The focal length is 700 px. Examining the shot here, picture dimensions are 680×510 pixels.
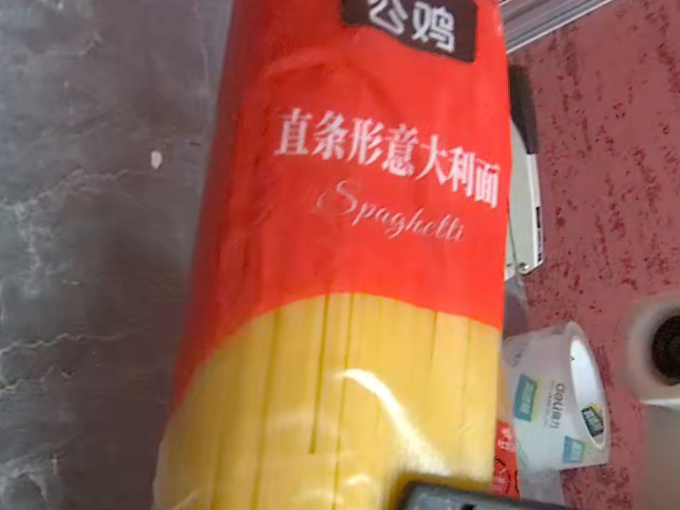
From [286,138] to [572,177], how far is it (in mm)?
585

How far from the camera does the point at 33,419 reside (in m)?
0.19

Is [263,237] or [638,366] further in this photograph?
[638,366]

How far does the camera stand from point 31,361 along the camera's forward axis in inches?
7.55

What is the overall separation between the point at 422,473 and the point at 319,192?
0.07m

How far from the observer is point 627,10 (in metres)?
0.72

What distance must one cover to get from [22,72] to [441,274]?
5.73 inches

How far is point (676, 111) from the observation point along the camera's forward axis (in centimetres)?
67.6

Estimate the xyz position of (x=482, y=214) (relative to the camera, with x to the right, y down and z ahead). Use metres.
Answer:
(0.037, -0.009, 0.192)

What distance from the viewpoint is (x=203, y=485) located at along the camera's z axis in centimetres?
14.8

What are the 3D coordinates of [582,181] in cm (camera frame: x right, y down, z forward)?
(22.6, -5.9, 70.6)

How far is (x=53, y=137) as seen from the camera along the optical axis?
0.23 metres

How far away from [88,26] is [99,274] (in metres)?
0.09

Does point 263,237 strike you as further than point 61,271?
No

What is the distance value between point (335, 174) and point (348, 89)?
22 millimetres

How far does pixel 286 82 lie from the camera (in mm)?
183

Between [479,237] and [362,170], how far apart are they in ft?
0.12

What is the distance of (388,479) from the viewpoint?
15.8cm

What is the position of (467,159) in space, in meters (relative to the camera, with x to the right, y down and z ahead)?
(0.032, -0.022, 0.193)

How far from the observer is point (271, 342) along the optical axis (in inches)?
6.25
